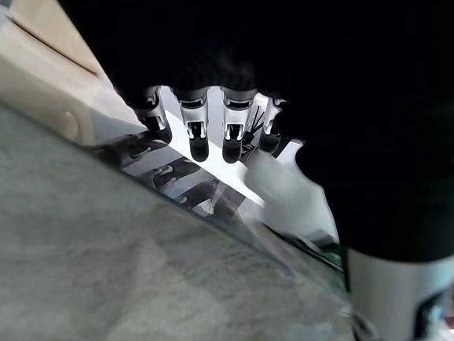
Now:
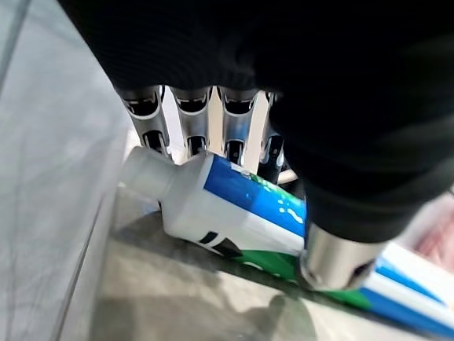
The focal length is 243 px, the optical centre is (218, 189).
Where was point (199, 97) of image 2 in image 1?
on the gripper
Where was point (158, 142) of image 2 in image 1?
on the gripper
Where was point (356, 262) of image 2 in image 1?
on the gripper
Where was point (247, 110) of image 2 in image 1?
on the gripper
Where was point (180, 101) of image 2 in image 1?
on the gripper
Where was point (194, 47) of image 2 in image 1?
on the gripper
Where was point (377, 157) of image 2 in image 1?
on the gripper
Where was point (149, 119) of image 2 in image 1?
on the gripper
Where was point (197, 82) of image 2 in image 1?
on the gripper
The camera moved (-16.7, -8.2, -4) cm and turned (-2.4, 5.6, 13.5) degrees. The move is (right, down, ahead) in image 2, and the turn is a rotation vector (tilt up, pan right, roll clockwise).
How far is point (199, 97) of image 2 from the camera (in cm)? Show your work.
In image 1: it moves with the camera, so can't triangulate
Estimated depth ≈ 12.2 cm
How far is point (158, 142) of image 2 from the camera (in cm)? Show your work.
In image 1: it moves with the camera, so can't triangulate
Estimated depth ≈ 13.9 cm
